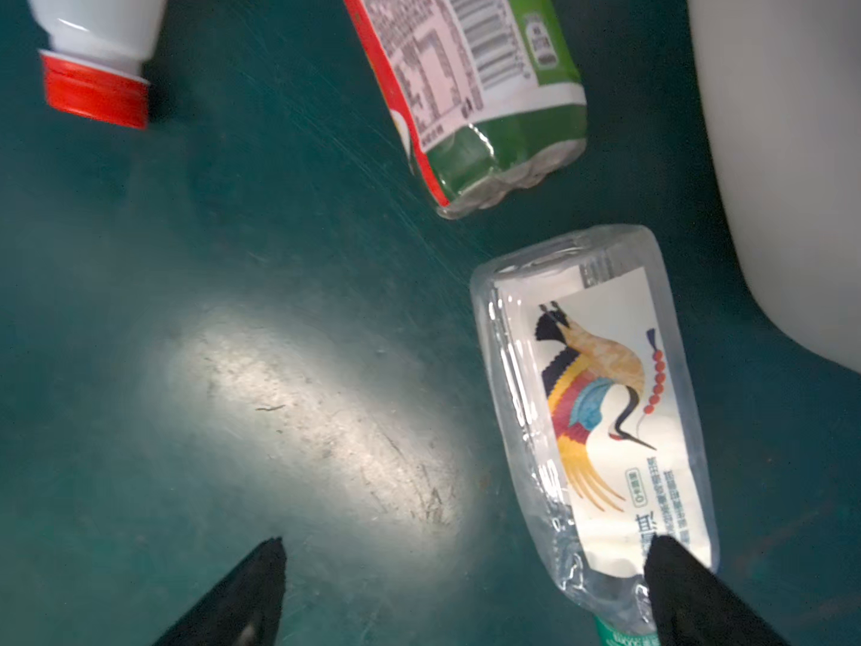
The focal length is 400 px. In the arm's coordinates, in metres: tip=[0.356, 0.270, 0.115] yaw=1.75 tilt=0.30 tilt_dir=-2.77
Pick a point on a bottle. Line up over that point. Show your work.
Bottle: at (577, 324)
Spot straight below the gripper: (468, 404)
Offset right in the image ≈ 0.034 m
Offset up in the image ≈ 0.047 m
Image right, in the arm's axes = (cos(yaw), sin(yaw)) = (cos(1.75), sin(1.75)) = (-0.178, 0.984)
Image up, in the arm's axes = (-sin(yaw), cos(yaw)) = (-0.984, -0.178)
Move = offset right × image right + offset up × image up = 0.034 × (-0.178, 0.984) + 0.047 × (-0.984, -0.178) = (-0.052, 0.025) m
Target = tip + move = (0.356, 0.270) + (-0.052, 0.025) = (0.304, 0.295) m
Distance to move = √((-0.052)² + 0.025²) = 0.058 m
Already lined up (within 0.02 m)? 0.058 ≥ 0.02, so no
